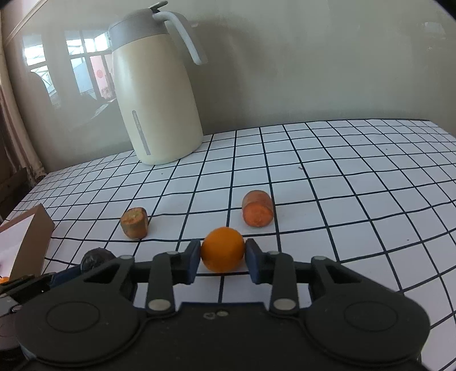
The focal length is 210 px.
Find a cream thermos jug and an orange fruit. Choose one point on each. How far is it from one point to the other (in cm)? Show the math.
Cream thermos jug: pixel (154, 93), depth ≈ 28.5 cm
Orange fruit: pixel (222, 247), depth ≈ 13.1 cm
Offset in the image plane ≈ 21.4 cm
Depth offset = 28.5 − 13.1 = 15.4 cm
Straight-line distance = √(offset in the image plane² + depth offset²) = √(21.4² + 15.4²) = 26.4 cm
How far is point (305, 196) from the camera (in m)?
0.217
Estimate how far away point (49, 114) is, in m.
0.438
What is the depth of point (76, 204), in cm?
30.6
